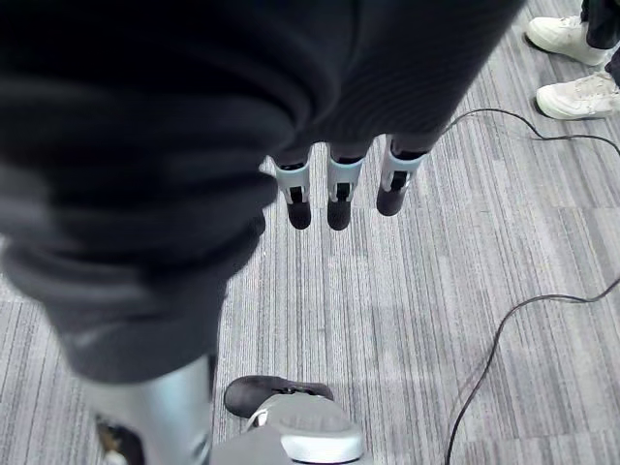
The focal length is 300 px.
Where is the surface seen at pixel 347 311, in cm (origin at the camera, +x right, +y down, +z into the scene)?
(10.5, 13.0, 62.0)

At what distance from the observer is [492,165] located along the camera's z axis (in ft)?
2.62

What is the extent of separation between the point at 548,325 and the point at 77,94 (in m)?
0.85

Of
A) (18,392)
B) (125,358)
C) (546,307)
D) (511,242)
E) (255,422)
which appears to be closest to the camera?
(125,358)

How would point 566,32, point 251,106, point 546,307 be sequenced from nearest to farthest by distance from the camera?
point 251,106 < point 546,307 < point 566,32

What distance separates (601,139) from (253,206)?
48.77 inches

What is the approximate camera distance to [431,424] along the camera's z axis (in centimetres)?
55.8

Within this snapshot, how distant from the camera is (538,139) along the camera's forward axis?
2.781 feet

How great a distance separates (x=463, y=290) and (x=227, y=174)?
717 millimetres

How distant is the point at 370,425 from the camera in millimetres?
546

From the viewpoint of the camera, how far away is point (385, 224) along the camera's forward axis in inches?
27.59

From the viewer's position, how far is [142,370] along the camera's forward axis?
0.264 ft

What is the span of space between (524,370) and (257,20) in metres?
0.78

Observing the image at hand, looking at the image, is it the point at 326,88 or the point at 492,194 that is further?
the point at 492,194

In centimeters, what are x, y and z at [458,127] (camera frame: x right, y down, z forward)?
(44.3, -32.5, 83.2)

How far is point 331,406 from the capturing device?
0.34 m

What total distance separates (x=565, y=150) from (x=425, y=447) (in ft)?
2.83

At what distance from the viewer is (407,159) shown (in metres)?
0.16

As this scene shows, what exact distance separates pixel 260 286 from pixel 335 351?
0.20m

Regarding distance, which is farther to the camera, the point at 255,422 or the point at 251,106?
the point at 255,422

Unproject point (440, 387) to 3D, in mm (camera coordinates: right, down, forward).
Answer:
(276, 268, 584)

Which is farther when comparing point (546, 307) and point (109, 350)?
point (546, 307)

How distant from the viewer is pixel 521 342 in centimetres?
63.2
